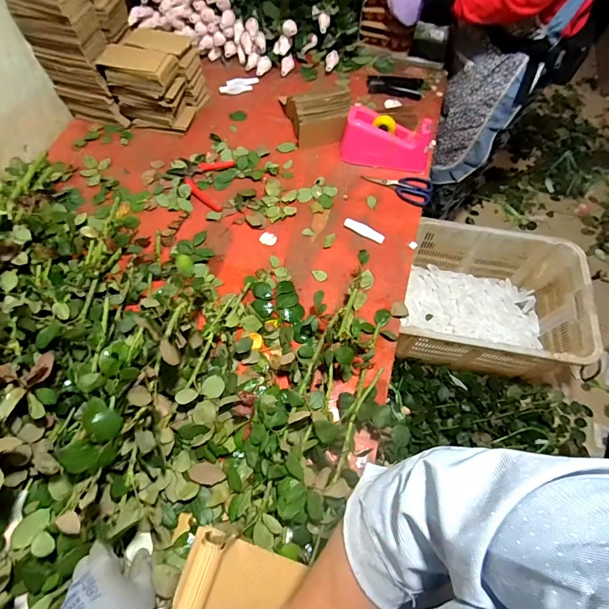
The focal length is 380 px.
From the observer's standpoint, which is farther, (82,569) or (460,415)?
(460,415)

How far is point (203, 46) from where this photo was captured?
1.10 m

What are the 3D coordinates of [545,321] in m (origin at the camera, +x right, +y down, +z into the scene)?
(0.943, 0.066, 1.491)

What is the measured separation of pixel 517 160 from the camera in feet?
7.23

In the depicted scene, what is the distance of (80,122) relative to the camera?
38.84 inches

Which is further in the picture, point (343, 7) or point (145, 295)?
point (343, 7)

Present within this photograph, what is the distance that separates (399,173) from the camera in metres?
0.91

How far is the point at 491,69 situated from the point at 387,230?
0.62m

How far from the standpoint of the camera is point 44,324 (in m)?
0.62

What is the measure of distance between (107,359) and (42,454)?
17.8 cm

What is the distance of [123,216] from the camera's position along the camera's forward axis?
712 mm

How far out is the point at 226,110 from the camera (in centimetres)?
102.0

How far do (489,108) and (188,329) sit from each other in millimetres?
1054

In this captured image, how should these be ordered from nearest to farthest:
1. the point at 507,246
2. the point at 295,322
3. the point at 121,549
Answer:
the point at 121,549 → the point at 295,322 → the point at 507,246

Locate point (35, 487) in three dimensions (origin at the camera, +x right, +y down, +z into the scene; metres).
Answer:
(-0.384, 0.261, 0.545)

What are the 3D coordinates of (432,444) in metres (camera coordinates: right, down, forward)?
(0.440, 0.482, 1.316)

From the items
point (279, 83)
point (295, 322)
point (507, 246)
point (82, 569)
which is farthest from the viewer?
point (507, 246)

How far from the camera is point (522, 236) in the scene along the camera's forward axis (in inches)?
57.54

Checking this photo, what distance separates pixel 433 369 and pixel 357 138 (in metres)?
0.96

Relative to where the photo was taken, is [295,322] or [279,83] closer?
[295,322]

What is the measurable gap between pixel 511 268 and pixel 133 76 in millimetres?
1476

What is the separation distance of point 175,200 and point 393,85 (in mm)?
674

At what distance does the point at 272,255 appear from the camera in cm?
79.6
